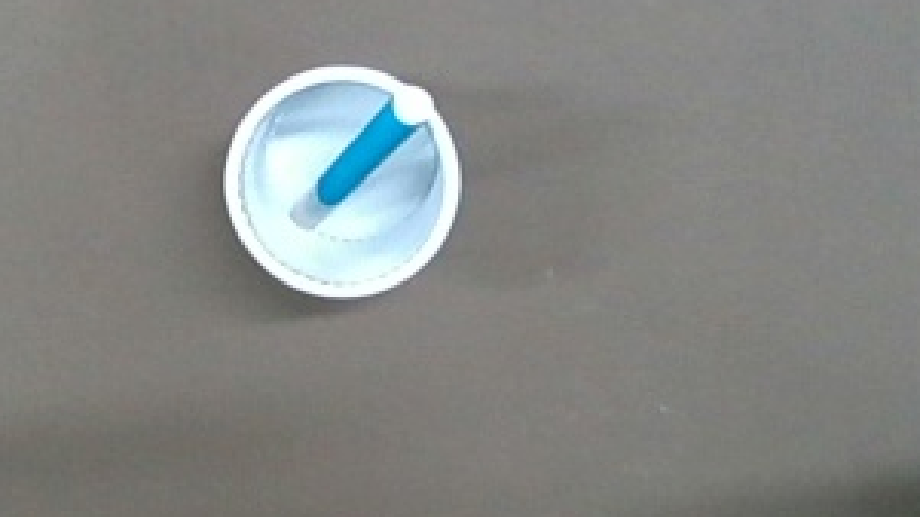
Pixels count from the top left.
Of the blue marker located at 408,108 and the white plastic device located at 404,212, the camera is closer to the blue marker.
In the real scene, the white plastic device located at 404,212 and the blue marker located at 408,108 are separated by 111 millimeters, point to point.
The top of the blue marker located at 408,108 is 117 millimeters above the work surface.
